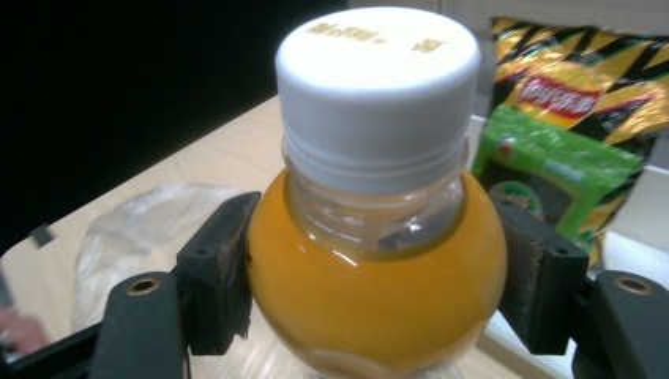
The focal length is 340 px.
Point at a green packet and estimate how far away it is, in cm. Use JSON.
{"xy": [545, 168], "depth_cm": 27.6}
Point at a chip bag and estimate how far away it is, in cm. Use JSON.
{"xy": [579, 114], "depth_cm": 27.1}
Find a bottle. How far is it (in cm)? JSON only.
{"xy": [377, 253], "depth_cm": 6.3}
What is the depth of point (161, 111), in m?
1.173
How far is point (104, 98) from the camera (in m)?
1.022
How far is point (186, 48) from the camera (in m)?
1.160
